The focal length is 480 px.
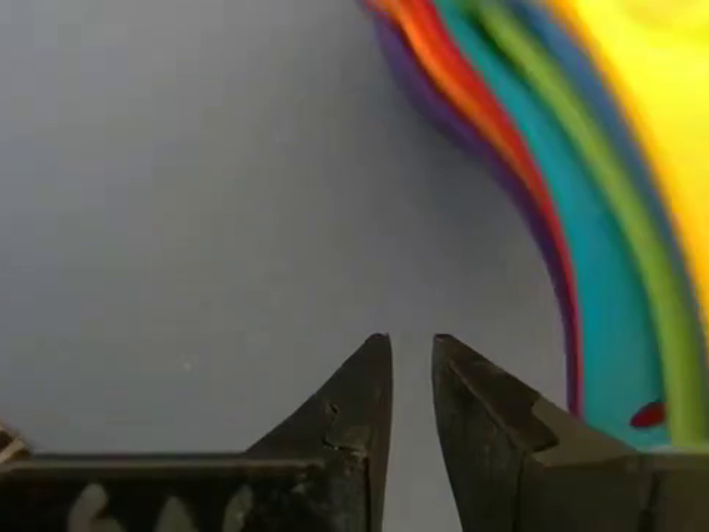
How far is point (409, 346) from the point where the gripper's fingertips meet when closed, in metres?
0.037

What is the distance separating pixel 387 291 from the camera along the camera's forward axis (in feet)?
0.469

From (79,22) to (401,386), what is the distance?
0.139 metres

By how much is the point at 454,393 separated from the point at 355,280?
2.51 inches

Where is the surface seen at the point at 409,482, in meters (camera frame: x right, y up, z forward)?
(0.018, -0.071, 0.156)

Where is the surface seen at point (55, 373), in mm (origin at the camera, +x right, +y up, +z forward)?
(-97, -35, 157)

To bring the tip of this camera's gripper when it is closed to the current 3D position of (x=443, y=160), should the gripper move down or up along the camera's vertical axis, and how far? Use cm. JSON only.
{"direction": "up", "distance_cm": 5.0}

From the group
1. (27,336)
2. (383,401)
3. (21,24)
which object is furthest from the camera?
(27,336)

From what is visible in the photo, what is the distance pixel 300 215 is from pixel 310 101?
32mm

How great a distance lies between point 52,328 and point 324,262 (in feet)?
0.296

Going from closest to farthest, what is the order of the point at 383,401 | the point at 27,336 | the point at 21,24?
the point at 383,401, the point at 21,24, the point at 27,336

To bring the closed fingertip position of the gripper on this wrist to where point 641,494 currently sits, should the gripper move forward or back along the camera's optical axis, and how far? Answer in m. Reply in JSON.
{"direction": "back", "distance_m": 0.073}

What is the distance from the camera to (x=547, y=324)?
0.142m

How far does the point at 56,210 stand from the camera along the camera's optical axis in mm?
145

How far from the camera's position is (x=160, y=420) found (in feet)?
0.517

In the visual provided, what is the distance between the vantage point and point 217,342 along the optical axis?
15.0 centimetres

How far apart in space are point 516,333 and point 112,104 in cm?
13.5

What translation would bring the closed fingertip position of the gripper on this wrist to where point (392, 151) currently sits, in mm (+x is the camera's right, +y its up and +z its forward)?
(-3, 52, 25)

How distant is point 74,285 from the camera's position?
5.89 inches

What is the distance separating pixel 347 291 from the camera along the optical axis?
0.471 ft

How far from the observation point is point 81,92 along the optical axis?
5.39 inches

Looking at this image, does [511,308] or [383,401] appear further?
[511,308]

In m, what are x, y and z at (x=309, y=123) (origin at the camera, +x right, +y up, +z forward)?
(-0.012, 0.040, 0.134)

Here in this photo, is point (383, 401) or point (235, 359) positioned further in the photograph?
point (235, 359)

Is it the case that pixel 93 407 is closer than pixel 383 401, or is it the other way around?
pixel 383 401

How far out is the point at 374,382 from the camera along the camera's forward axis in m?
0.079

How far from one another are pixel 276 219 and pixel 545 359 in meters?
0.091
